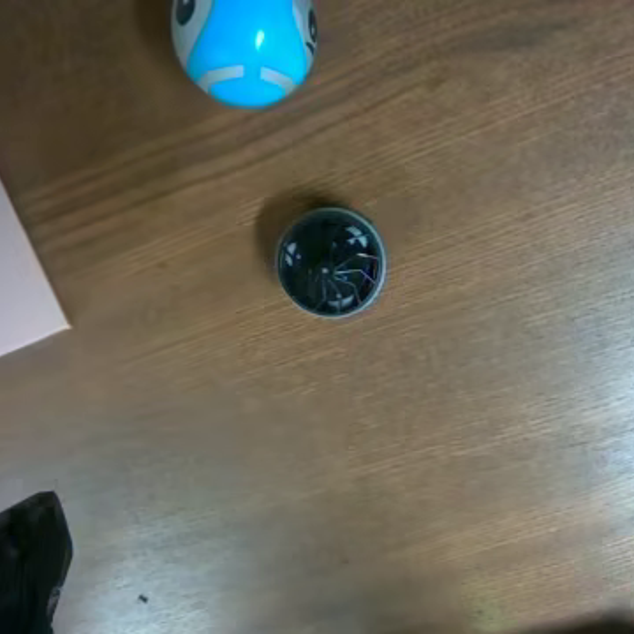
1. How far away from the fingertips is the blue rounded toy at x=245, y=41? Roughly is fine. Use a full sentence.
The blue rounded toy at x=245, y=41 lies roughly 19 cm from the fingertips.
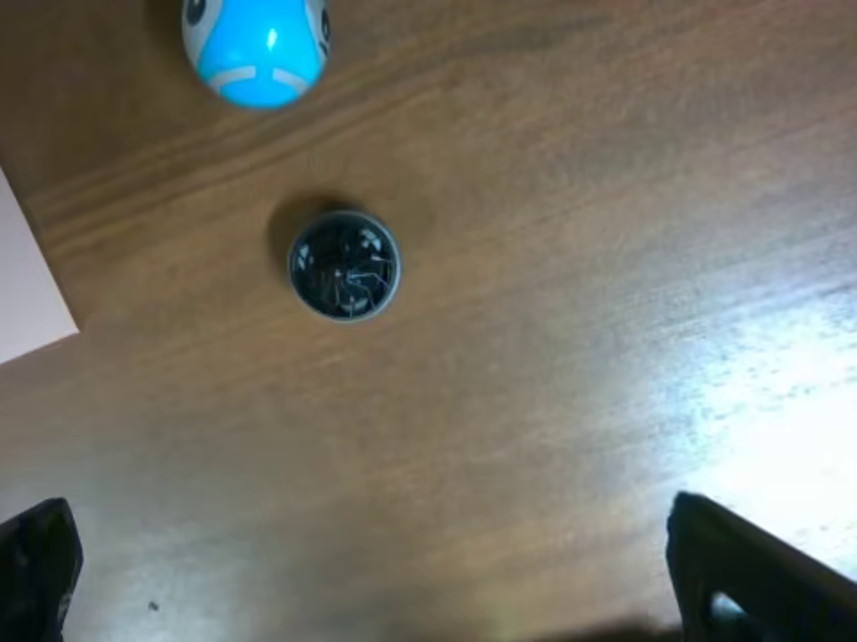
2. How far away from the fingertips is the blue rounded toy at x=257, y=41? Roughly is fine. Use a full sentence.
The blue rounded toy at x=257, y=41 lies roughly 19 cm from the fingertips.
